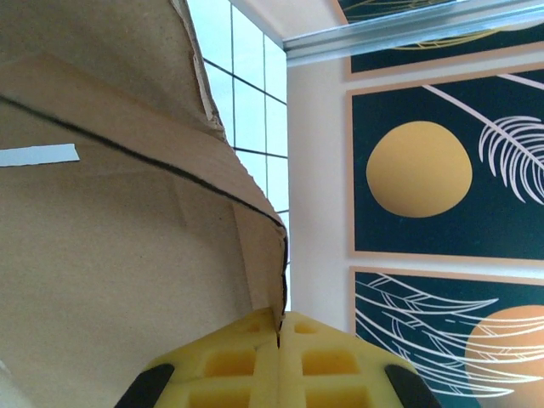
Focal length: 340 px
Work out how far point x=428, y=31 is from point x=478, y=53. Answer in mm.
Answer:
91 mm
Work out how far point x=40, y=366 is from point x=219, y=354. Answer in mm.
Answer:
208 mm
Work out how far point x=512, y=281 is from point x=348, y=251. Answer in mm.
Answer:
280 mm
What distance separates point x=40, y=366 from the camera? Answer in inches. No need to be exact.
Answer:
8 in
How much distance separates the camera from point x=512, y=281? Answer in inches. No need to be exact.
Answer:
22 in
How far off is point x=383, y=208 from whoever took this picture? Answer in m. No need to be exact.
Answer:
0.64 m
